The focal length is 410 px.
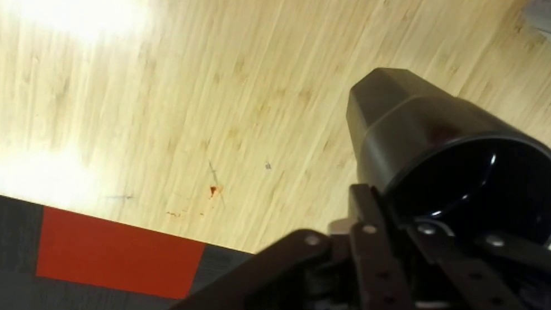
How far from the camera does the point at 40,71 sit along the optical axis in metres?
0.395

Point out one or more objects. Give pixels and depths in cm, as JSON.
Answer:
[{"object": "cup", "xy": [425, 122], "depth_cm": 15.9}]

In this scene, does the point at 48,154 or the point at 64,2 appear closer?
the point at 64,2

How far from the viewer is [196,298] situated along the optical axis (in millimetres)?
96

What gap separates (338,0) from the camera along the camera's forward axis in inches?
14.78

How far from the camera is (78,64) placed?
0.392 meters

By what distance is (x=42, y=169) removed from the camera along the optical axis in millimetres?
446

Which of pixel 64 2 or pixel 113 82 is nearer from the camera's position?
pixel 64 2

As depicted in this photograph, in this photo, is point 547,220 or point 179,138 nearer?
point 547,220

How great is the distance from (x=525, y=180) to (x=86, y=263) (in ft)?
5.022

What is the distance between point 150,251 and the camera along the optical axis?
4.750 ft

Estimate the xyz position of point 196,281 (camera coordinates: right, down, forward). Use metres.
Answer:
(-0.292, 0.471, 1.537)

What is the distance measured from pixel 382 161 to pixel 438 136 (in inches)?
0.98

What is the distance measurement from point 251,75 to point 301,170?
0.124 meters

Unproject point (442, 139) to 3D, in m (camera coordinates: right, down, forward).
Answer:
(0.060, -0.006, 0.144)

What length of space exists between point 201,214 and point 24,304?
139.6 centimetres

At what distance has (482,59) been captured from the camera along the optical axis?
410 mm

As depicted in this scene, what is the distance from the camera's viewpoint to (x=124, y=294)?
1540mm
